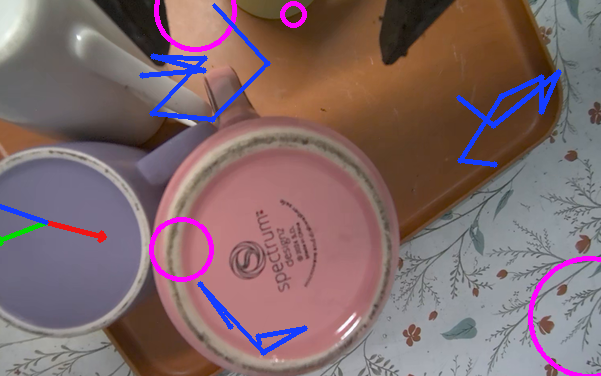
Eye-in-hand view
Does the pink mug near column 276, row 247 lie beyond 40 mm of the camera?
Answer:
Yep.
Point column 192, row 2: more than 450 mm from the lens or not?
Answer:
Nope.
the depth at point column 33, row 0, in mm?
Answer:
83 mm.
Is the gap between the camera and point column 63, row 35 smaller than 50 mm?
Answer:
Nope.
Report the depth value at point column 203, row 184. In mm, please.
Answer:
82 mm.
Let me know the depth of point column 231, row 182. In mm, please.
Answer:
85 mm.
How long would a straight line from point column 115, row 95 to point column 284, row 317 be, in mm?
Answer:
120 mm.
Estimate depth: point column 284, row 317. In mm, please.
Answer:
90 mm.
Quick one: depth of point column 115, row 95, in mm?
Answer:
121 mm.
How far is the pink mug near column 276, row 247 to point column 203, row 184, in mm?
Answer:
31 mm.
